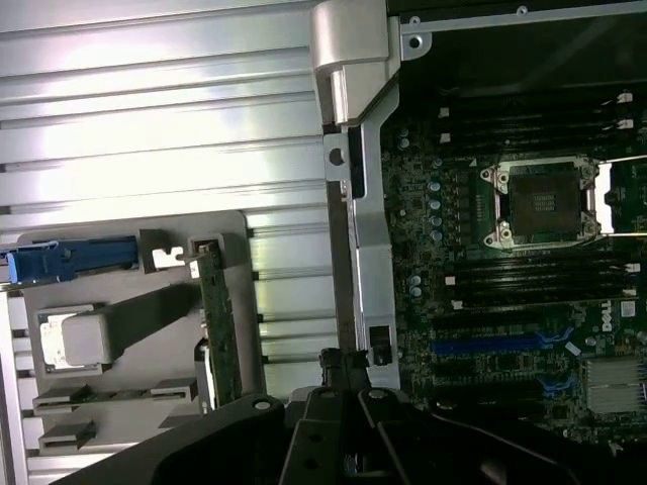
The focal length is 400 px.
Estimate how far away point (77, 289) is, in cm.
37.0
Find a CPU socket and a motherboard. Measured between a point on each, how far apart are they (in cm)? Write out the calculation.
CPU socket: pixel (544, 196), depth ≈ 33.1 cm
Motherboard: pixel (516, 194), depth ≈ 33.2 cm
Difference in the image plane ≈ 2.4 cm
Depth difference = 33.2 − 33.1 = 0.1 cm
Distance = √(difference in the image plane² + depth difference²) = √(2.4² + 0.1²) = 2.4 cm
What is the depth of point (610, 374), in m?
0.33
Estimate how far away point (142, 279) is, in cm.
36.7
